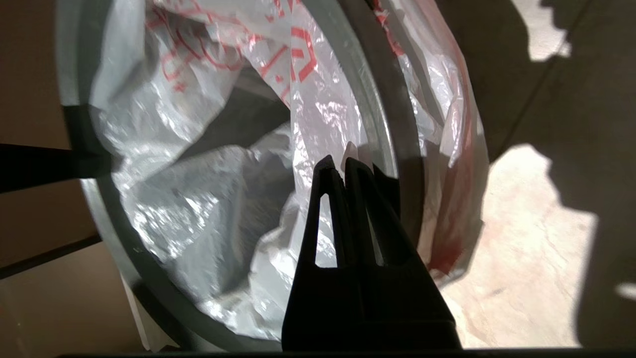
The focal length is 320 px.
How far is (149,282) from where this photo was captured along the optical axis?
237 mm

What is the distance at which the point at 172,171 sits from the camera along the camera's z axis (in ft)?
0.804

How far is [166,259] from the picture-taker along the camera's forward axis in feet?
0.794

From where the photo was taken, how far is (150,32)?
0.690 feet

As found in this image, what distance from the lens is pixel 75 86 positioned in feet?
0.725

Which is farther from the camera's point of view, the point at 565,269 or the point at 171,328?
the point at 565,269

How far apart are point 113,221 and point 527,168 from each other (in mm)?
339

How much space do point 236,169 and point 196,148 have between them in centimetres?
3.6

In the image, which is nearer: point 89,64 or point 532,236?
point 89,64

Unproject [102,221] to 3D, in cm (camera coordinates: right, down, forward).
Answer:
(-16.2, 3.0, 23.8)

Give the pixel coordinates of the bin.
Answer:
[402,129]

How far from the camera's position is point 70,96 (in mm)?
224

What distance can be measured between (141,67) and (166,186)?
0.280ft

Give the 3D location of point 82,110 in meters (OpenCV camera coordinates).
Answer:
(-0.171, -0.051, 0.230)

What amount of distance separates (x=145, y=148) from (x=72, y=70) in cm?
6.8

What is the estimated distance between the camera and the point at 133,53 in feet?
0.690

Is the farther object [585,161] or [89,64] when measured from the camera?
[585,161]

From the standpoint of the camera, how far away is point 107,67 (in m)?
0.219
